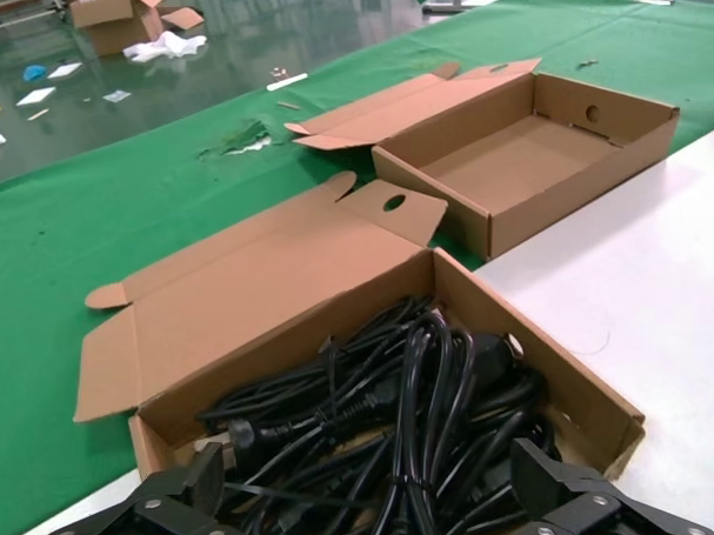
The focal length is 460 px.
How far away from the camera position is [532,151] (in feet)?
1.738

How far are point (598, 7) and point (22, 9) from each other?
736.7 cm

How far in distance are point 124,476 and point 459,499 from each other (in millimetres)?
232

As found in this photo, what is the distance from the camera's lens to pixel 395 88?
0.719 m

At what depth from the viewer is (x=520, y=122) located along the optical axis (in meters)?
0.580

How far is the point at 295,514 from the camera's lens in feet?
0.843

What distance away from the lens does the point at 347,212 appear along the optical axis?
45.7cm

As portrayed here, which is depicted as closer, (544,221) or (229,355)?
(229,355)

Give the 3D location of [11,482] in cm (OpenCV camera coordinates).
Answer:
(-25.4, 15.8, 33.2)

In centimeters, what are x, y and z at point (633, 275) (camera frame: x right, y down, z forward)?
(22.3, 0.7, 37.2)

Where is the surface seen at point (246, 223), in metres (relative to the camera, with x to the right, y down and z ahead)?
(-0.121, -0.048, 0.503)

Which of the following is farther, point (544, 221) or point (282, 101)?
point (282, 101)

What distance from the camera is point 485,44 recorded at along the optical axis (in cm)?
80.2

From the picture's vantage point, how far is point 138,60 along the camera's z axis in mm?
3651

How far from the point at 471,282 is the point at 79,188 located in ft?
1.891

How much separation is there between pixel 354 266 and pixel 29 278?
0.388 metres

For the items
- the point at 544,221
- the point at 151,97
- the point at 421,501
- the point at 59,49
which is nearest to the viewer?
the point at 421,501

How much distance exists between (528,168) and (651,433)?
1.009 ft

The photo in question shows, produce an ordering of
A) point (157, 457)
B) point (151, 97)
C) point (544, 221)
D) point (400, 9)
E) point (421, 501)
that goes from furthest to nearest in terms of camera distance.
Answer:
point (400, 9)
point (151, 97)
point (544, 221)
point (157, 457)
point (421, 501)

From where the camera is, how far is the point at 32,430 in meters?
0.361

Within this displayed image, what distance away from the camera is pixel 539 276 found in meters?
0.386

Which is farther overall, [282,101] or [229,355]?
[282,101]

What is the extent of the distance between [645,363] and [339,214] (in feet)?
0.935
